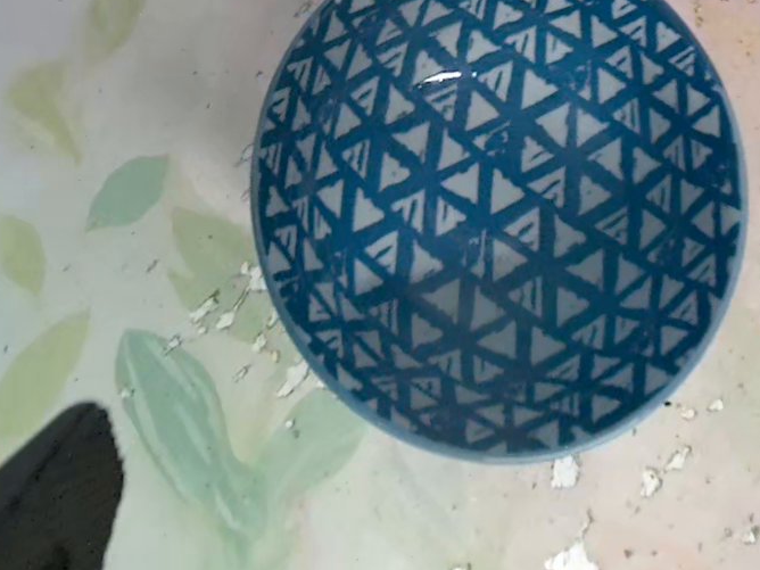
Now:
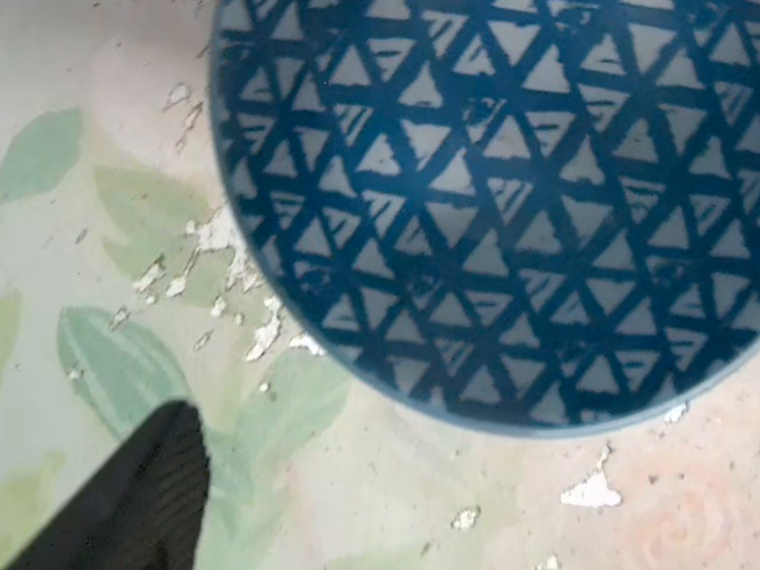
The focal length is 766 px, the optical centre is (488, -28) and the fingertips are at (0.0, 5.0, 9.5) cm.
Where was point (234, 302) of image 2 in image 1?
[273, 340]
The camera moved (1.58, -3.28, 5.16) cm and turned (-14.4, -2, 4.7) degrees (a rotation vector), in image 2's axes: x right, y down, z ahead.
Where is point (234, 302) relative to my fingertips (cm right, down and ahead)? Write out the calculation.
Match in image 1: (273, 340)
Lens distortion: small
Corrected for the turn = (273, 340) rotated by (14.4, 2, -4.7) degrees = (339, 136)
Parallax in y = 136 - 302 = -166 px
Pixels from centre = 136 - (-28) = 164 px
Depth = (focal length * move down - pixels from centre * move ahead) / parallax = (766 * (-3.28) - 164 * 5.16) / (-166) = (-2512.48 - 846.24) / (-166) = -3358.72 / (-166) = 20.2 cm
Right of the camera ≈ -6.7 cm
Down from the camera ≈ 8.1 cm
Offset = (right, down, depth) - fingertips = (-6.7, 8.1, 20.2) - (0.0, 5.0, 9.5) = (-6.7, 3.1, 10.7) cm
Would the fingertips close on that exact spot? no
